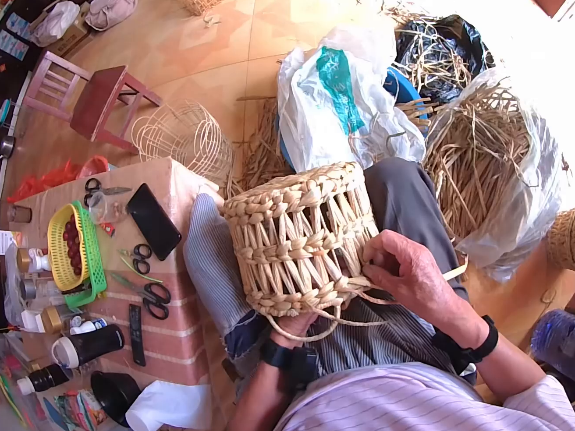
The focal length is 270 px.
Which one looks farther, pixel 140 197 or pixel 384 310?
pixel 140 197

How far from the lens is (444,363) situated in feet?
1.053

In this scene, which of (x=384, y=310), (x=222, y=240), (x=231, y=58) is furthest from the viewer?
(x=231, y=58)

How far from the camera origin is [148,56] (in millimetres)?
1141

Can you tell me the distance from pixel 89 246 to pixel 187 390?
398 mm

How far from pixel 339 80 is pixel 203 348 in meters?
0.794

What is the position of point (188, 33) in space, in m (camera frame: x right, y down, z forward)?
(-0.531, -0.920, 1.073)

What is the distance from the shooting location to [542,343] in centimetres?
56.3

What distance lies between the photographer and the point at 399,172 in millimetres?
399

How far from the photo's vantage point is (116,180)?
0.556 m

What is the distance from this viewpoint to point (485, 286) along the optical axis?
28.89 inches

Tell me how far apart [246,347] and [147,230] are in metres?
0.311

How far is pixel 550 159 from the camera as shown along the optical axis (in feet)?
1.641

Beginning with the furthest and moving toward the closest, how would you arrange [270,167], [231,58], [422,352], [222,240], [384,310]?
1. [231,58]
2. [270,167]
3. [222,240]
4. [384,310]
5. [422,352]

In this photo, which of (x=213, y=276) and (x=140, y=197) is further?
(x=140, y=197)

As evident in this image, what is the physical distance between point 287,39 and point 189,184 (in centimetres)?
81.0

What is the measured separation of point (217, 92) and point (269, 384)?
1.051 m

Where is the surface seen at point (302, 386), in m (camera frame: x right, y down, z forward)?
(0.016, 0.248, 0.334)

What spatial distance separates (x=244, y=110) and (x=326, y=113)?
0.411 metres

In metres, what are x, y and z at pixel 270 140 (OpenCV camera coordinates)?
(-0.062, -0.263, 0.925)

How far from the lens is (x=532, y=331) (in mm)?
648

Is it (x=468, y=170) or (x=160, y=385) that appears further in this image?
(x=468, y=170)

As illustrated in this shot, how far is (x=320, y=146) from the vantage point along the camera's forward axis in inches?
25.64
